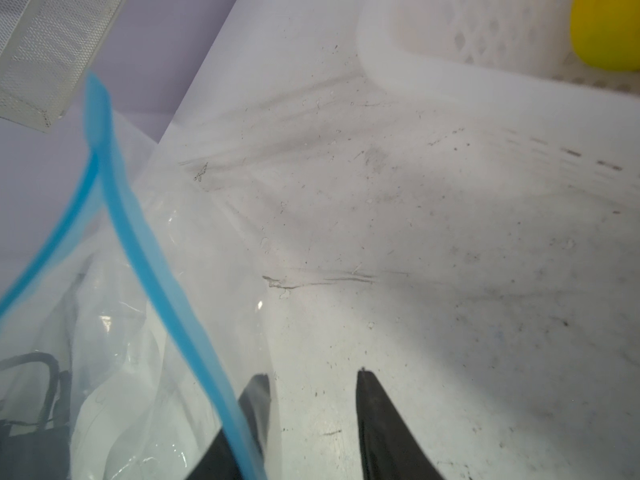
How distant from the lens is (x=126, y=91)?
433 mm

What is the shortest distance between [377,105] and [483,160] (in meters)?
0.097

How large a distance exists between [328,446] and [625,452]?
0.451ft

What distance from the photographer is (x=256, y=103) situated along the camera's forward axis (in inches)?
12.73

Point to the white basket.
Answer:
(449, 62)

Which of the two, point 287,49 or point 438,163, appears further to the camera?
point 287,49

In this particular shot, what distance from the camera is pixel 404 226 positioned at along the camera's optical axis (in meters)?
0.186

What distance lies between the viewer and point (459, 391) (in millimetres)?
147

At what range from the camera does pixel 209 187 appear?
0.329m

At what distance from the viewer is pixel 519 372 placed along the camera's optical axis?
0.137 meters

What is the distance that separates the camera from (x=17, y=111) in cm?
26.9

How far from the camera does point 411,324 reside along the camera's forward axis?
0.549 ft

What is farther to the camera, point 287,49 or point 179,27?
point 179,27

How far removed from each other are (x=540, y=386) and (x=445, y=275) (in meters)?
0.062

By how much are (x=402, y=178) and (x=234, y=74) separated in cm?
31.1

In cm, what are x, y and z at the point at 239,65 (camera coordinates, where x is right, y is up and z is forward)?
(-11.5, 23.4, 37.4)

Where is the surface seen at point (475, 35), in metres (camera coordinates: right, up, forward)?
(0.077, 0.095, 0.133)
